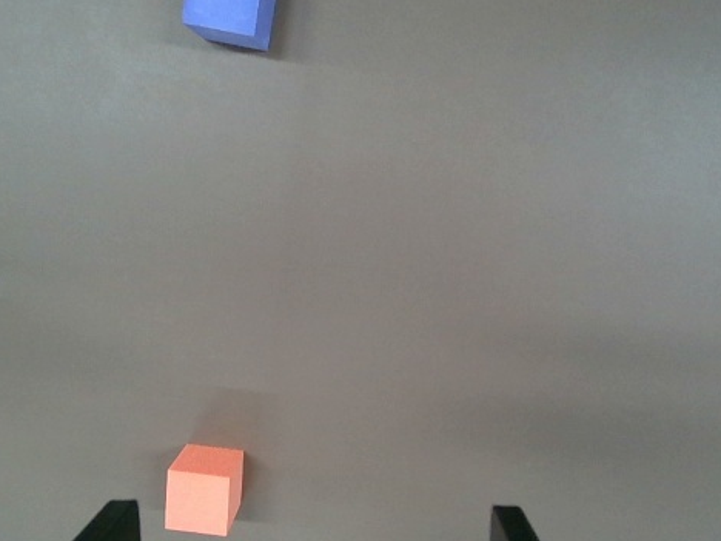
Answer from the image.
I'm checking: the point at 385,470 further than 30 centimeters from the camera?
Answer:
Yes
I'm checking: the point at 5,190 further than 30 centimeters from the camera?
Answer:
Yes
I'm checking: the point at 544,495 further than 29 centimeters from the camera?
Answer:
Yes
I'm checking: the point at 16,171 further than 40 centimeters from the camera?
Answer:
Yes
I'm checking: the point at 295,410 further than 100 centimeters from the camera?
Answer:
No
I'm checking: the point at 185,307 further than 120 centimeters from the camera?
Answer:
No
